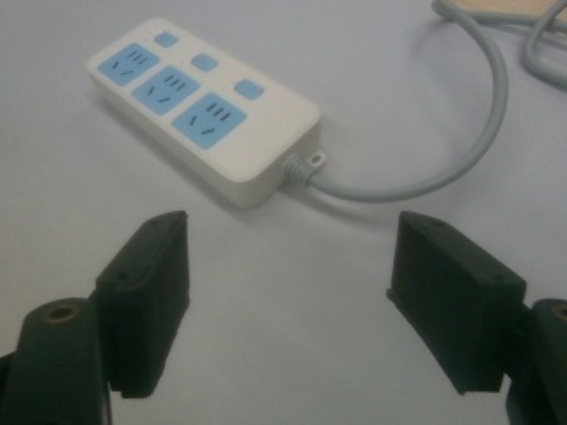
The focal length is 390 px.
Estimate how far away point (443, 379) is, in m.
0.174
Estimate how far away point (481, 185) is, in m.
0.221
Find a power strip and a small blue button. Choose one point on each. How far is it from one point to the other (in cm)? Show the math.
Power strip: pixel (234, 123), depth ≈ 22.3 cm
Small blue button: pixel (248, 89), depth ≈ 23.6 cm
Offset across the image ≈ 2.5 cm
Depth offset = 23.6 - 22.3 = 1.3 cm
Distance = √(offset across the image² + depth offset²) = √(2.5² + 1.3²) = 2.8 cm
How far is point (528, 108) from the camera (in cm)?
24.4
